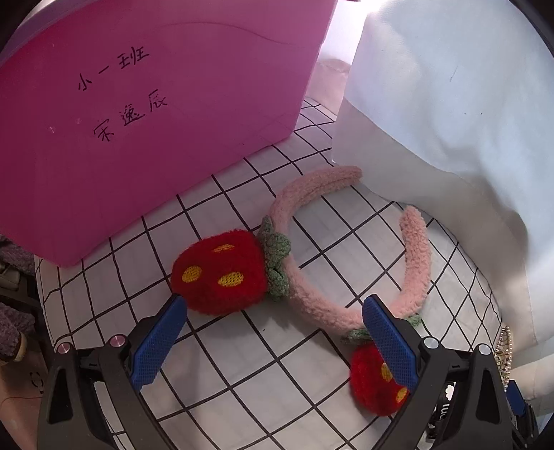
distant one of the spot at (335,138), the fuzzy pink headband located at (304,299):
The spot at (335,138).
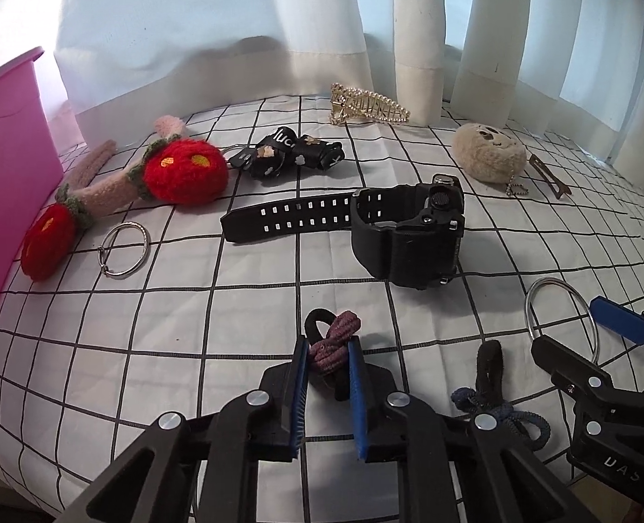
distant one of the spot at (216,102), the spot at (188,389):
The spot at (216,102).
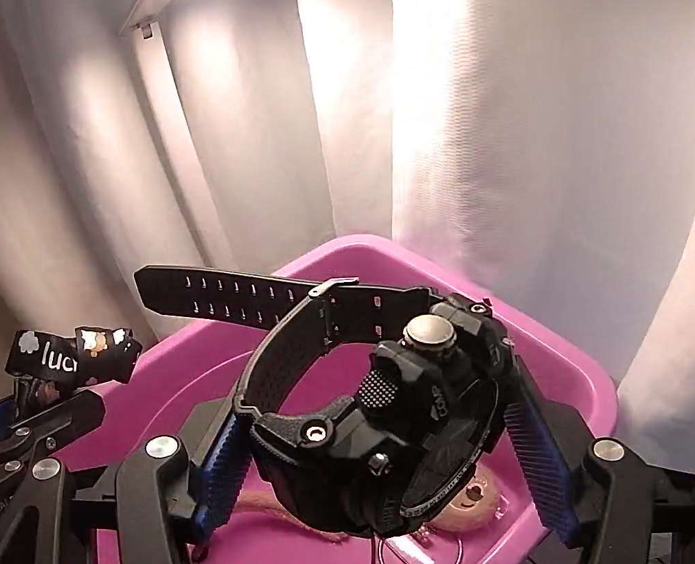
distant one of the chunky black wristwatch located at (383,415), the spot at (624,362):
The spot at (624,362).
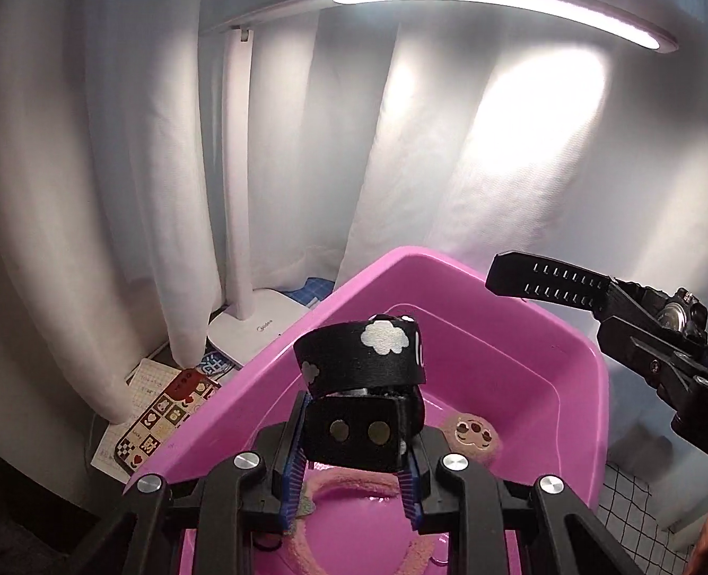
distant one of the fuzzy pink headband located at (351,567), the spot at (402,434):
The fuzzy pink headband located at (351,567).
